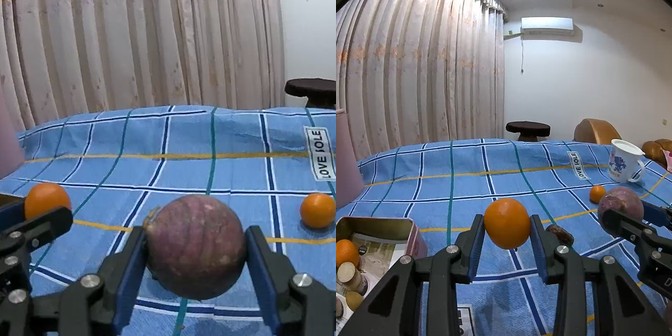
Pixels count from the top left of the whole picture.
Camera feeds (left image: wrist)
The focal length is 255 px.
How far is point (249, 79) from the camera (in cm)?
202.4
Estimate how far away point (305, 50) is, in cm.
215.0
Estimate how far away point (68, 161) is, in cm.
42.0
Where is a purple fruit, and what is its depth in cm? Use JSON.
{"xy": [197, 247], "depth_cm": 9.6}
